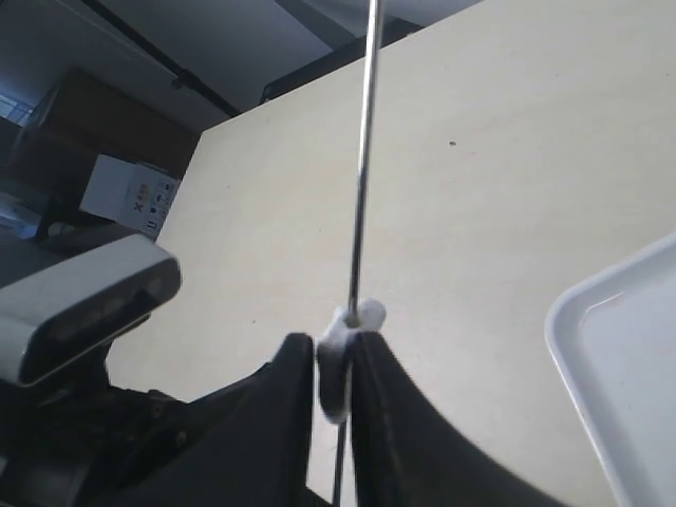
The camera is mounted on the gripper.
**Question:** what is distance of pixel (112,137) to the camera
[centimeters] No need to be exact. Tell me briefly.
**Answer:** 180 cm or so.

**Question:** Report the depth value at pixel (606,435). [centimeters] No need to be exact. Tell me briefly.
**Answer:** Roughly 29 cm.

**Question:** Judging from the image, how far is pixel (112,137) from pixel (245,161)? [centimeters] No need to be exact. Tell me briefly.
**Answer:** Just about 115 cm.

**Question:** which one closer to camera, pixel (32,200) or pixel (434,474)? Answer in a sentence.
**Answer:** Pixel (434,474) is nearer the lens.

**Question:** Do you think pixel (472,277) or pixel (245,161) is closer to the camera? Tell me briefly.
**Answer:** Pixel (472,277), I think.

**Question:** How far is pixel (73,94) located from pixel (472,277)? [centimeters] No need to be exact. Tell me briefly.
**Answer:** roughly 174 cm

